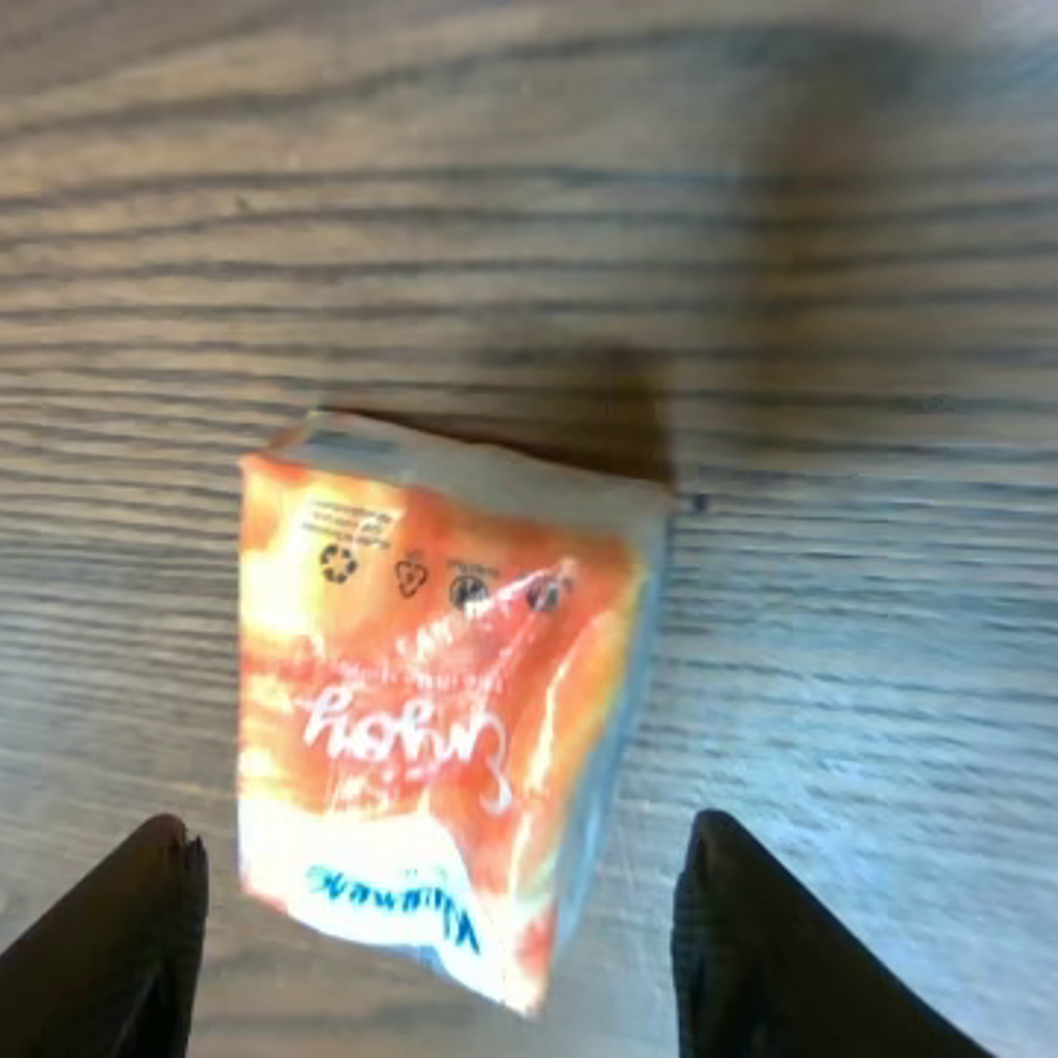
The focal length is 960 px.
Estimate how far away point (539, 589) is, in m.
0.112
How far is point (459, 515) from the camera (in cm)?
11.6
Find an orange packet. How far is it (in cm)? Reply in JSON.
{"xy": [454, 562], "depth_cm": 11.5}
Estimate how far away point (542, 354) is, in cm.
12.6
